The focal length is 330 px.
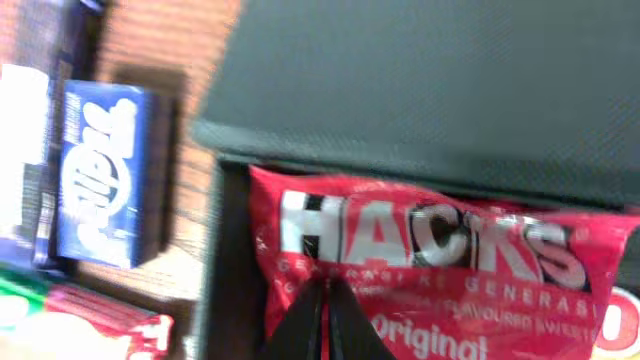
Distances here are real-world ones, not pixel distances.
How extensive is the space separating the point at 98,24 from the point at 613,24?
0.642 feet

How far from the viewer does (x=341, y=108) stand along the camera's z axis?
0.062 m

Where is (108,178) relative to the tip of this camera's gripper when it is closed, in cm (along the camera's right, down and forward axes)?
(-8.9, -3.5, 4.1)

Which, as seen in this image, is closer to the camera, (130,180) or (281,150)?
(281,150)

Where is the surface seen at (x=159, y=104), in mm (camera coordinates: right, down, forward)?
(-72, -33, 142)

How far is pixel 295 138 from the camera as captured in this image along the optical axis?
0.198ft

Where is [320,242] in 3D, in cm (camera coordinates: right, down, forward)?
(-0.1, 1.8, 9.2)

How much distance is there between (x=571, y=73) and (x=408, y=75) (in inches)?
1.18

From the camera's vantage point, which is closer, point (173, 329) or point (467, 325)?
point (467, 325)

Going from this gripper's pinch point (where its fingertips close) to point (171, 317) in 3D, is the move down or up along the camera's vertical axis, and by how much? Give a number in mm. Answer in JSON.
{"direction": "down", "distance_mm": 34}

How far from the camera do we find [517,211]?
0.094m

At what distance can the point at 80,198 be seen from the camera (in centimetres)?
13.9

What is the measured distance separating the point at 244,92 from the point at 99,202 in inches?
4.36

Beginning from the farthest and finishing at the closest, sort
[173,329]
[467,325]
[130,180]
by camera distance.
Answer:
[173,329]
[130,180]
[467,325]

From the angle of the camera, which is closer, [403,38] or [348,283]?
[403,38]

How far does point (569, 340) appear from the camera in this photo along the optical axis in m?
0.089

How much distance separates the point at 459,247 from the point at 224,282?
0.213 feet

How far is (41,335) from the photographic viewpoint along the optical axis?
15.1 centimetres

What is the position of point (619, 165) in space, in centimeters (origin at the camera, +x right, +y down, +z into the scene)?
(4.9, -0.2, 5.3)

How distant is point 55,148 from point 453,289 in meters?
0.173

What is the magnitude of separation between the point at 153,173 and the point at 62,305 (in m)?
0.078

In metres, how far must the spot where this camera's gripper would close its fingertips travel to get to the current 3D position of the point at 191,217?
0.087

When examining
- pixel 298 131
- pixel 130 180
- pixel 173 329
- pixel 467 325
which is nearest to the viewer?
pixel 298 131

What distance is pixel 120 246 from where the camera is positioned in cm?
13.7

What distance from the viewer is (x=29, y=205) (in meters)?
0.147

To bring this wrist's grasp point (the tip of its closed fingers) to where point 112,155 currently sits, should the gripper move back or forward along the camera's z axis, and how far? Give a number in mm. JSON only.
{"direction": "forward", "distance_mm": 40}

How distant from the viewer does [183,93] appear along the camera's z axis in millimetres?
152
